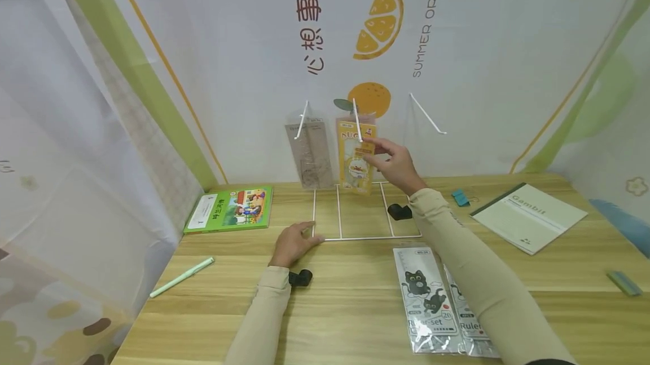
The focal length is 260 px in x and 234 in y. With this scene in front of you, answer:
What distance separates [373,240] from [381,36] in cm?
46.8

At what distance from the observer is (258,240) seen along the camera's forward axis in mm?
640

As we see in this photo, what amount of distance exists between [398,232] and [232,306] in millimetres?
399

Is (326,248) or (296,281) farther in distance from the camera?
(326,248)

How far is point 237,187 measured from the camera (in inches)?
31.06

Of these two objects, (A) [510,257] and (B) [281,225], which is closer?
(A) [510,257]

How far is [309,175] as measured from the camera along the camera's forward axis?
0.651m

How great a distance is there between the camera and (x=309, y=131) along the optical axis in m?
0.552

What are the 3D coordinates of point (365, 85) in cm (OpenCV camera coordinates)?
(8.8, -23.3, 56.7)

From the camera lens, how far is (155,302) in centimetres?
53.3

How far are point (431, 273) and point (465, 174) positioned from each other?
347 millimetres

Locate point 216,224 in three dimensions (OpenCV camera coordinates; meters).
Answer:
(-0.279, 0.122, 0.676)

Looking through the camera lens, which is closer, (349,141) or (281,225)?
(349,141)

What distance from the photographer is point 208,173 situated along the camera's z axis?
2.439 ft

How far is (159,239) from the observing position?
0.618m

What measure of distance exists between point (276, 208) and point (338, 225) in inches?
7.22

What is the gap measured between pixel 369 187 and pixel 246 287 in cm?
36.4

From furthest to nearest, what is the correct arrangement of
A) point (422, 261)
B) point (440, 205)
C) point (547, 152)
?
1. point (547, 152)
2. point (422, 261)
3. point (440, 205)

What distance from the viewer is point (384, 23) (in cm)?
46.7

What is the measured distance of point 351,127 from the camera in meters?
0.549

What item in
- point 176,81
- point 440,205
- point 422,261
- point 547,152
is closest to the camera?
point 440,205

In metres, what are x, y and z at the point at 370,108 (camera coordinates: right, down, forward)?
(0.105, -0.190, 0.611)

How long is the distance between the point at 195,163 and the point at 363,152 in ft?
1.460
